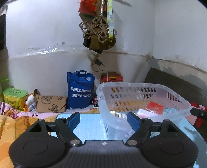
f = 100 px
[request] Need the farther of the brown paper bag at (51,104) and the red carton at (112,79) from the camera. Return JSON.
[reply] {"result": "red carton"}
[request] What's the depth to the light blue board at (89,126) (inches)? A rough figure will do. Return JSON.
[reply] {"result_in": 12}
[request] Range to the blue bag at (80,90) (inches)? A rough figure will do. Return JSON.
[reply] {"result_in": 33}
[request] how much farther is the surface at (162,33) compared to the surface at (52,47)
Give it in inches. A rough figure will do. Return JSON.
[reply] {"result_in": 9}
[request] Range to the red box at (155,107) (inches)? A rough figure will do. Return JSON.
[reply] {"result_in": 10}
